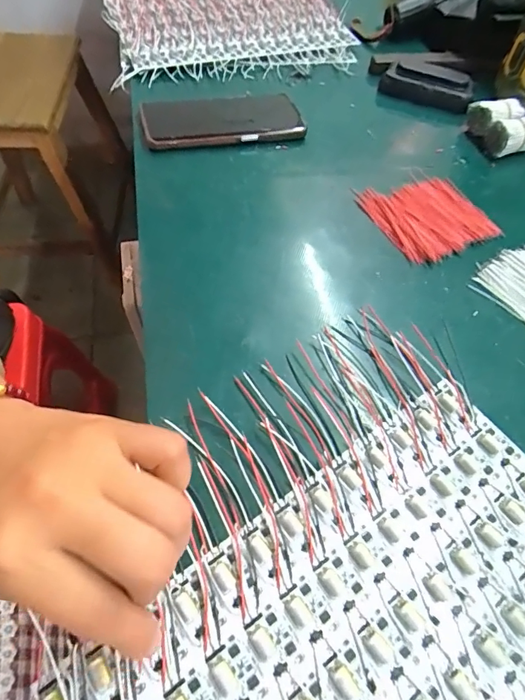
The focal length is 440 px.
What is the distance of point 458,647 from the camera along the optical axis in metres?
0.22

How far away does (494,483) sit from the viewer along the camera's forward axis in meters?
0.27

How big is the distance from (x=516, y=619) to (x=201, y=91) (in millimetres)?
545

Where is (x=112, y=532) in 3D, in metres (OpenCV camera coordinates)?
(-0.053, 0.064, 0.155)

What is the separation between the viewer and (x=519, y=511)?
0.26 metres

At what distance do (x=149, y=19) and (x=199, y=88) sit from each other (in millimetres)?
139

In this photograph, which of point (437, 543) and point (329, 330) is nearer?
point (437, 543)

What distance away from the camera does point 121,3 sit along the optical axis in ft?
1.81

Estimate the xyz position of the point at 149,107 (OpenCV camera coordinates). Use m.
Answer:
(-0.115, -0.248, 0.449)

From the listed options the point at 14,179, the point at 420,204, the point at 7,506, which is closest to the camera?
the point at 7,506

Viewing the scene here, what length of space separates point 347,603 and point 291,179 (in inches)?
13.93

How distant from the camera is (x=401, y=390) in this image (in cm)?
30.1

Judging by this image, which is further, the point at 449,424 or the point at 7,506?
the point at 449,424

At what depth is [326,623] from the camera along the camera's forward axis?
0.733 ft

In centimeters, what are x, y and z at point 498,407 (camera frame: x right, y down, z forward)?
(16.3, 4.0, 30.2)

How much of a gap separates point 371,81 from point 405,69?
4.3cm

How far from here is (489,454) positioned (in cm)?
27.9

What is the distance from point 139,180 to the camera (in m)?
0.40

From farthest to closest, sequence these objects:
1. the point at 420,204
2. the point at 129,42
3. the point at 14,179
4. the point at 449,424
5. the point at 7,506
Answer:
the point at 14,179
the point at 129,42
the point at 420,204
the point at 449,424
the point at 7,506

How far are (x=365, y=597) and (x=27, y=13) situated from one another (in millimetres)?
1642

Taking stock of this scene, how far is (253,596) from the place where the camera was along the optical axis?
228 millimetres

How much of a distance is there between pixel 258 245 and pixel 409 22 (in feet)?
1.40

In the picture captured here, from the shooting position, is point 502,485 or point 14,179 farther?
point 14,179
